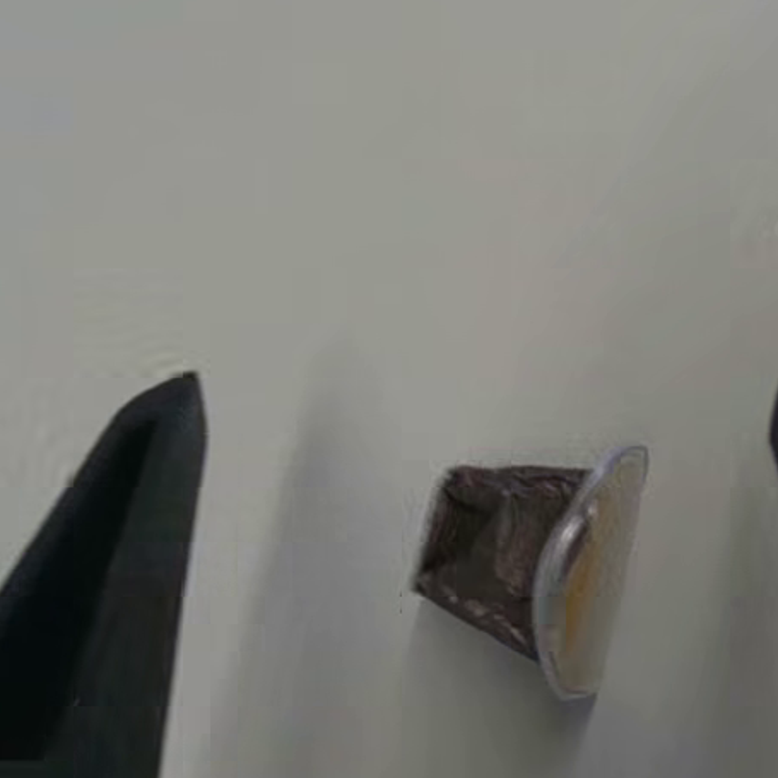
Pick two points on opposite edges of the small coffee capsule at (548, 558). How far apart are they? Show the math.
Actual size ~ 3.0 cm
Edge pixels: (424, 530), (622, 576)
Size in pixels = sqrt((622 - 424)**2 + (576 - 530)**2) = 203 px
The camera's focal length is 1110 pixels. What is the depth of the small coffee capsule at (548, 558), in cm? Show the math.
Depth = focal length * actual size / size in pixels = 1110 * 3.0 / 203 = 16.4 cm
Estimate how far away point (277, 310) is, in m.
0.18
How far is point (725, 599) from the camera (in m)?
0.17
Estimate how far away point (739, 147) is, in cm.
17.3
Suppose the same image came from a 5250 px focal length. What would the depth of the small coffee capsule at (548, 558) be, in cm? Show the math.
Depth = focal length * actual size / size in pixels = 5250 * 3.0 / 203 = 77.6 cm
